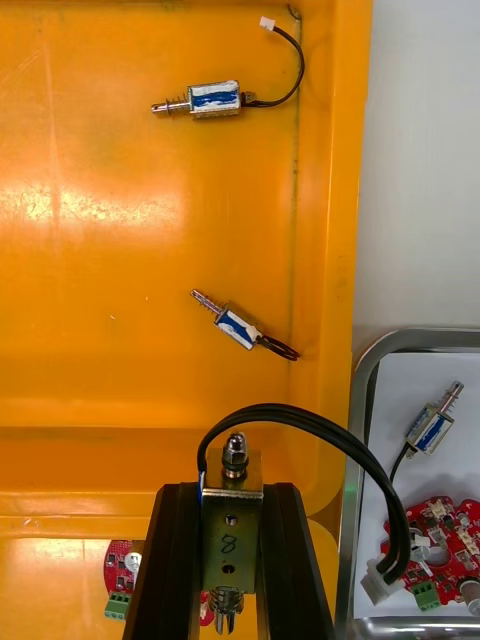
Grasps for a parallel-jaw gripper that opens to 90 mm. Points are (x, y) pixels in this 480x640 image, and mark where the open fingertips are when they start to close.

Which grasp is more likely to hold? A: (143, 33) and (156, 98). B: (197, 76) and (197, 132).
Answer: B

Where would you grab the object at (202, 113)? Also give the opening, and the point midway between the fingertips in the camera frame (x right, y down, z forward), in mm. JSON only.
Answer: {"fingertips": [[203, 71], [209, 138]], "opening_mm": 39, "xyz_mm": [-15, -125, 238]}

